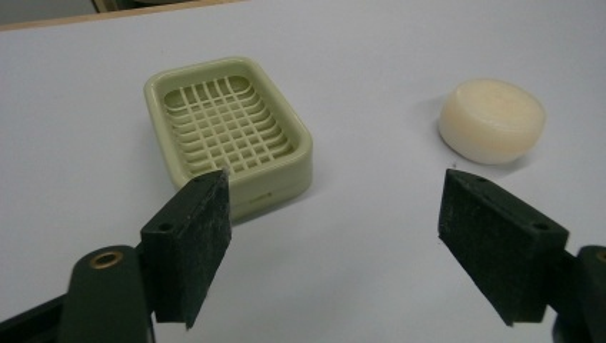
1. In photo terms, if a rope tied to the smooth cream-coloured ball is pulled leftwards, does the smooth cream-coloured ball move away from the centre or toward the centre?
toward the centre
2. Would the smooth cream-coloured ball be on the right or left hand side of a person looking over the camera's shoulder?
right
